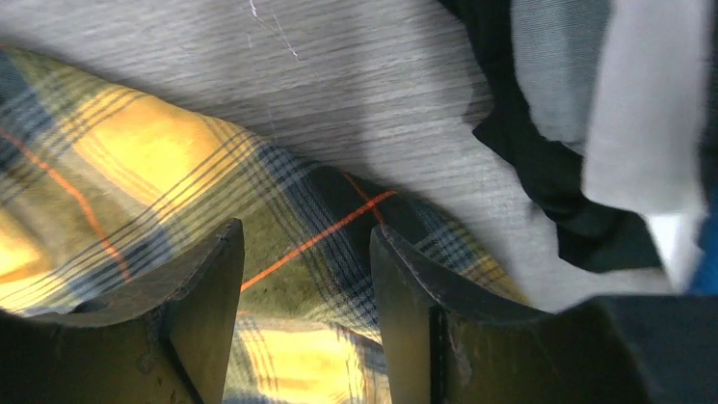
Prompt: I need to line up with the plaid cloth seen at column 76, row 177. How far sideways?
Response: Left 9.2 cm

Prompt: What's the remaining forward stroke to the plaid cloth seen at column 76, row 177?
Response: 2.5 cm

